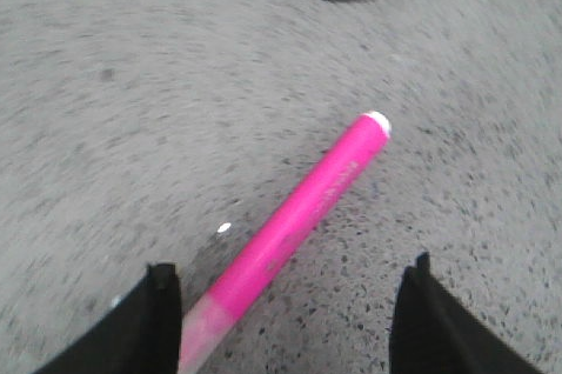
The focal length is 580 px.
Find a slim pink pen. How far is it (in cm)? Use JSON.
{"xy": [218, 311], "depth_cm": 20.3}
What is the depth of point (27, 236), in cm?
22.7
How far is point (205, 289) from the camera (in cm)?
21.9
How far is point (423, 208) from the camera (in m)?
0.23
